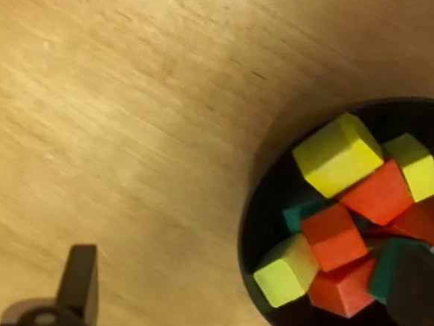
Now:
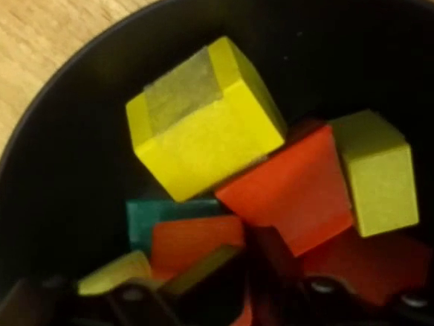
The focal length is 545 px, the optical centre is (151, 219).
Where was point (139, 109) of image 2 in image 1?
[302, 153]
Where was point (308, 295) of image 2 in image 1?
on the gripper
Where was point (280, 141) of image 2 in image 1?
[380, 162]
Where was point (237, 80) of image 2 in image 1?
[361, 142]
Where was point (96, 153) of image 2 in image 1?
[274, 181]
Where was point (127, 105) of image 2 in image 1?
[293, 154]
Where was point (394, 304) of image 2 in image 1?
on the gripper
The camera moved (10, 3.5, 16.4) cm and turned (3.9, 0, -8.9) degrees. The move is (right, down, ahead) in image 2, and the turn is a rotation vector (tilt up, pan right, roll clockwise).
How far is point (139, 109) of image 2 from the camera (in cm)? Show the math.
Same point in image 1: (302, 153)
Lens distortion: small
Corrected for the turn = (302, 153) rotated by (-3.9, 0, 8.9) degrees = (307, 214)
Parallax in x = 307 - 139 = 168 px
Pixels from centre = 307 - 151 = 156 px
Depth = (focal length * move right - pixels from centre * move ahead) / parallax = (545 * 10 - 156 * 16.4) / 168 = (5450 - 2558.4) / 168 = 2891.6 / 168 = 17.2 cm
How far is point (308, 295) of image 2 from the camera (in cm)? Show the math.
Same point in image 1: it moves with the camera, so can't triangulate
Depth ≈ 12.4 cm
